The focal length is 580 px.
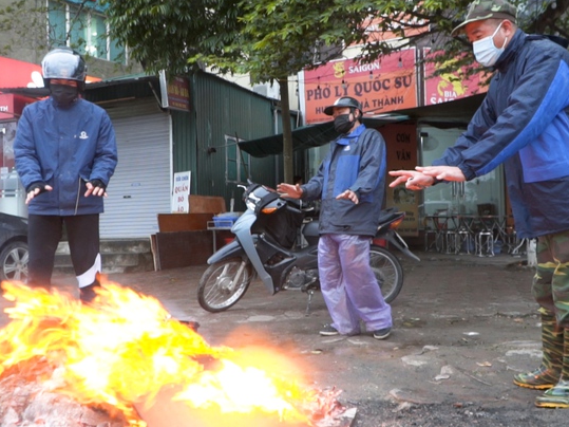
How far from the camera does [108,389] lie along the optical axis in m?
2.19

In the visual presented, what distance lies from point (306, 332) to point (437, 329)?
3.65 feet

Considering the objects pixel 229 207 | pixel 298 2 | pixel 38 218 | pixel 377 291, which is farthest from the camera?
pixel 229 207

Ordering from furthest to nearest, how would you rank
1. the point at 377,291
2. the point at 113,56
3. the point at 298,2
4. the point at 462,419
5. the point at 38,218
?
the point at 113,56, the point at 298,2, the point at 377,291, the point at 38,218, the point at 462,419

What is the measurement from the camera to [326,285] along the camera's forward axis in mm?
4623

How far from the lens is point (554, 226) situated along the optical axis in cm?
284

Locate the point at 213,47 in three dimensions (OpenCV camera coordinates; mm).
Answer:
(-1152, -2708, 9436)

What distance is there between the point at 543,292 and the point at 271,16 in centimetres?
508

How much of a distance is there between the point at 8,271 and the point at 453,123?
29.6ft

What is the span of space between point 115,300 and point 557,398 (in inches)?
91.1

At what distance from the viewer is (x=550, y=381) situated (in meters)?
3.14

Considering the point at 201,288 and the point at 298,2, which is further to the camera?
the point at 298,2

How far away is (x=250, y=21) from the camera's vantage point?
7.35 meters

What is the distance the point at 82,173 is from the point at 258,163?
11.5m

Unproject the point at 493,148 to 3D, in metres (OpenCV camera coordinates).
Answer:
(0.97, -0.30, 2.69)

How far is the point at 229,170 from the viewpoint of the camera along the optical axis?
44.9ft

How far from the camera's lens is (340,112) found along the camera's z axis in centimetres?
466

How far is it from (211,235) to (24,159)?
7.33 m

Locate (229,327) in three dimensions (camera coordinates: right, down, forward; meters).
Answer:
(-0.48, 1.00, 5.10)

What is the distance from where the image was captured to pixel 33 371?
2.40 metres

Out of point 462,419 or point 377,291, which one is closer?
point 462,419

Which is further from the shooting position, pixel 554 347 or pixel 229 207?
pixel 229 207

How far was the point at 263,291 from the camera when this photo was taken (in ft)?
24.4
